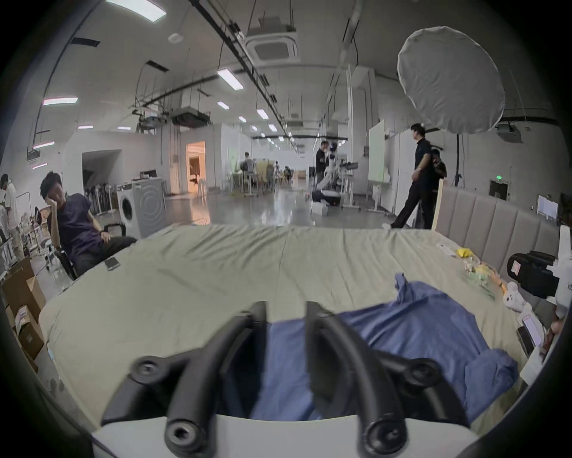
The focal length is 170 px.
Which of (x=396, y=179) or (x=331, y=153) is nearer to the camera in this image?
(x=396, y=179)

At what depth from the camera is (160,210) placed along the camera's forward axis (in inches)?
84.15

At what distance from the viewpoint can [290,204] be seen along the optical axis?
4126mm

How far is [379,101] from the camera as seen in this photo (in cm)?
457.2

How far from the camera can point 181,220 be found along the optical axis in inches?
124.32

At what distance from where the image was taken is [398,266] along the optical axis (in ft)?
1.850

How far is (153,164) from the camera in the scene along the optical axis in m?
5.532

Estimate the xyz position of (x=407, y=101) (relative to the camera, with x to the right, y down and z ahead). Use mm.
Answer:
(4953, -5257, 4419)

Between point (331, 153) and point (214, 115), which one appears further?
point (214, 115)

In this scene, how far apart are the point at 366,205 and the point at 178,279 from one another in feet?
14.520

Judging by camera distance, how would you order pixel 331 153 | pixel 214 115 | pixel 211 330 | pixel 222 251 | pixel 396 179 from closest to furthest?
1. pixel 211 330
2. pixel 222 251
3. pixel 396 179
4. pixel 331 153
5. pixel 214 115

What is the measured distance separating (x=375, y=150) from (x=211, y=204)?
4.634 m

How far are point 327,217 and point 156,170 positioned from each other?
23.949 feet

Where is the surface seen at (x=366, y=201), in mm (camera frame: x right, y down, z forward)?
(2385, -829, 4622)

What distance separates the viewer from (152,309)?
0.335 m

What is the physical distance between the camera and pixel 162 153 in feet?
18.167

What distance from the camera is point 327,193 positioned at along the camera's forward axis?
3908 millimetres

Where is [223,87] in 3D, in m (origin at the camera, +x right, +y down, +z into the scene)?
(-2.425, -5.532, 4.776)

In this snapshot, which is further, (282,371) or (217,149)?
(217,149)

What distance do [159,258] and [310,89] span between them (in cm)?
783.5

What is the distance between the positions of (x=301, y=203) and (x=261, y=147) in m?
4.978

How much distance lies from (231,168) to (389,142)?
6.203m

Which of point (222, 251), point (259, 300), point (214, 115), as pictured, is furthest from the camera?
point (214, 115)
